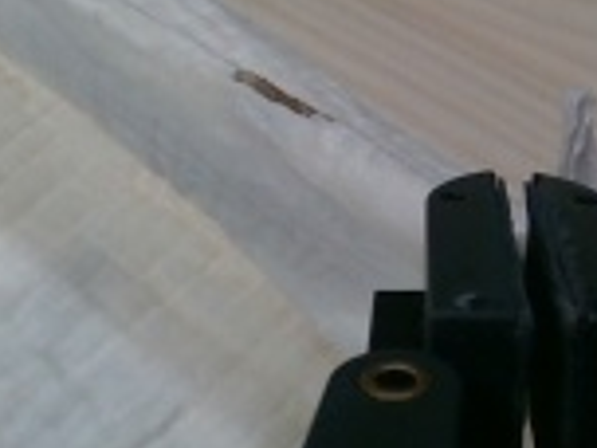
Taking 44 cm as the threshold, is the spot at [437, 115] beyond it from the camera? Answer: no
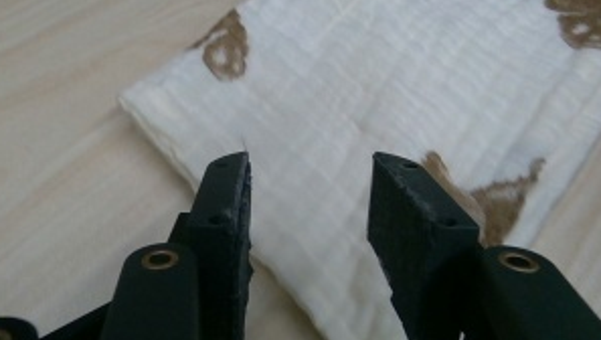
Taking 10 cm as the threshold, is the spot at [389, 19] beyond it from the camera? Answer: yes
